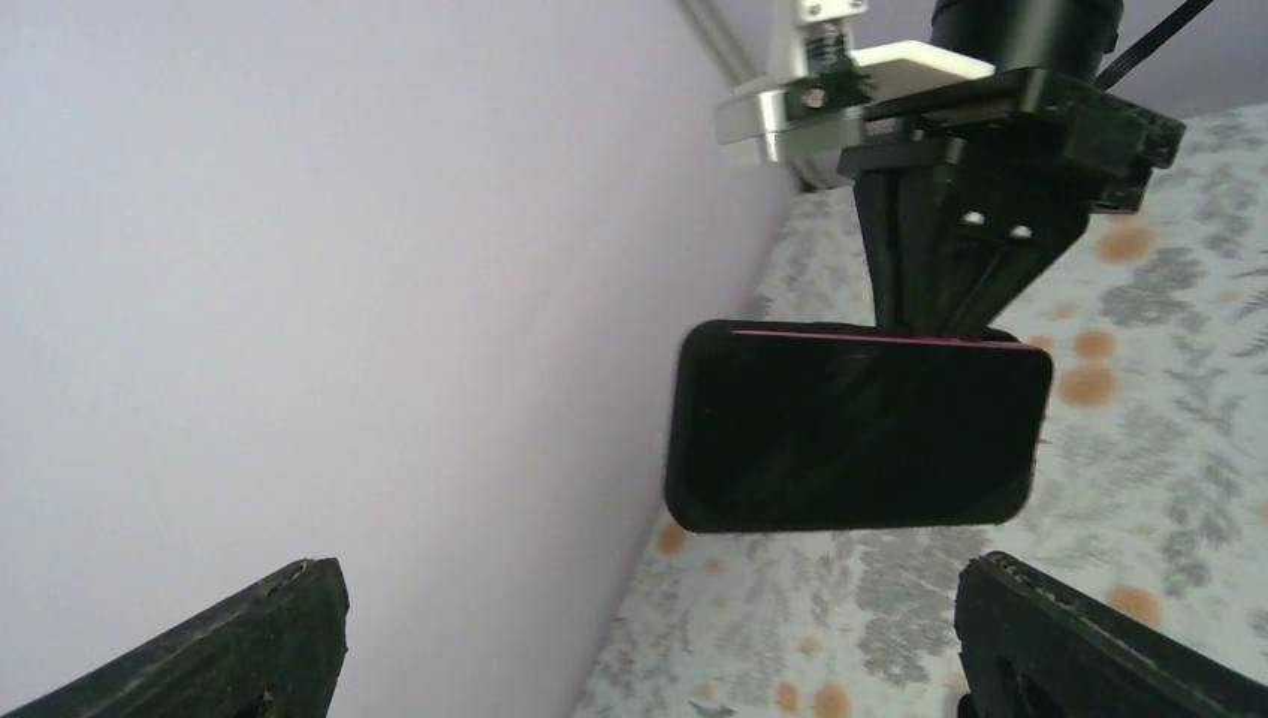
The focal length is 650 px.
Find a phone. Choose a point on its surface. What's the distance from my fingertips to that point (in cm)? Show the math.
Where the fingertips would meet: pixel (649, 591), depth ~ 9.5 cm
Phone: pixel (847, 427), depth ~ 22.8 cm
Ahead = object depth - fingertip depth = 22.8 - 9.5 = 13.3 cm
Right of the fingertips ~ 7.2 cm
Down from the fingertips ~ -1.0 cm
Distance = sqrt(ahead**2 + right**2 + down**2) = sqrt(13.3**2 + 7.2**2 + (-1.0)**2) = 15.2 cm
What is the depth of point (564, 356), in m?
0.654
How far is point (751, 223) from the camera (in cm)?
85.2
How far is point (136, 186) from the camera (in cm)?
41.8
